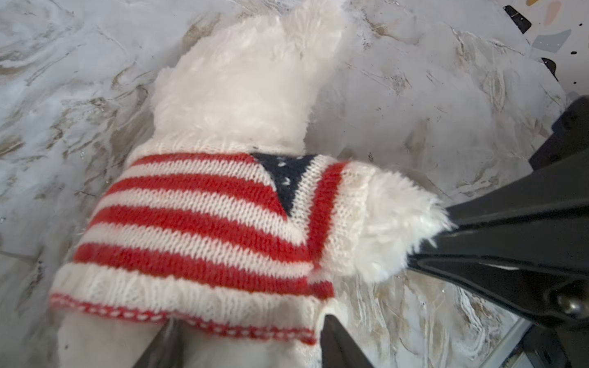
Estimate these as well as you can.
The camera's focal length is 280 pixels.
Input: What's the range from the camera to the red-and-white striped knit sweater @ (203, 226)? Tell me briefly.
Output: Roughly 9.9 cm.
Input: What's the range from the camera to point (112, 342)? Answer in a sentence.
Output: Its depth is about 9.0 cm.
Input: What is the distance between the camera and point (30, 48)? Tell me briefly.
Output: Approximately 19.3 cm.
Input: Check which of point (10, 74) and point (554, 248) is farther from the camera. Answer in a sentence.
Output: I'd go with point (10, 74).
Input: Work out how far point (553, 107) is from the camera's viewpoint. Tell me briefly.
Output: Roughly 46.5 cm from the viewpoint.
